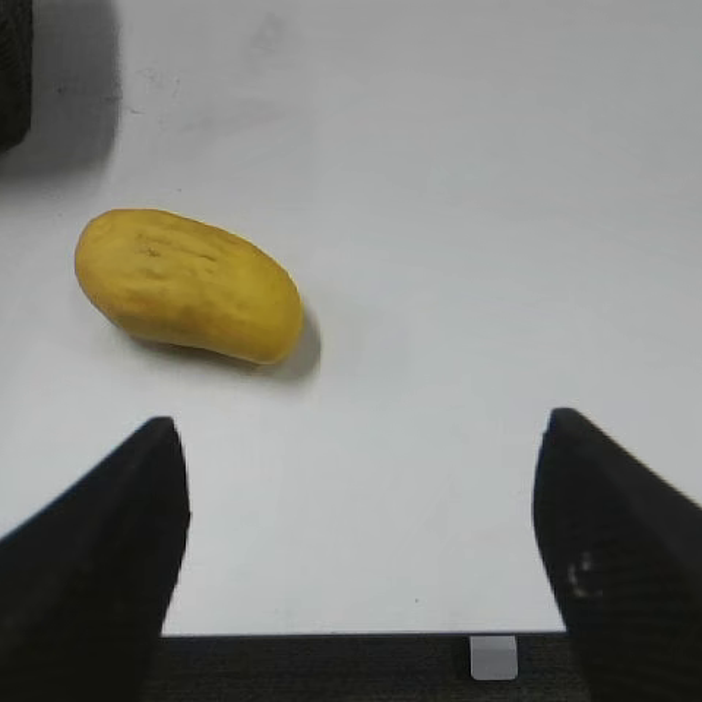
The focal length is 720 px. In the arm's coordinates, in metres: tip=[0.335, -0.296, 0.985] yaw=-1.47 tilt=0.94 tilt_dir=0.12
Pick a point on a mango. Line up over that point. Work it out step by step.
Mango: pixel (186, 285)
Going straight down, the gripper lands at: (370, 625)
Offset right in the picture ≈ -0.078 m
Offset up in the picture ≈ 0.134 m
Picture right, in the arm's axes = (cos(yaw), sin(yaw)) = (cos(-1.47), sin(-1.47)) = (0.101, -0.995)
Picture up, in the arm's axes = (-sin(yaw), cos(yaw)) = (0.995, 0.101)
Move = offset right × picture right + offset up × picture up = -0.078 × (0.101, -0.995) + 0.134 × (0.995, 0.101) = (0.125, 0.091) m
Goal = tip + move = (0.335, -0.296) + (0.125, 0.091) = (0.460, -0.205) m
Distance to move = √(0.125² + 0.091²) = 0.155 m
Lined up before moving (within 0.02 m)? 0.155 ≥ 0.02, so no
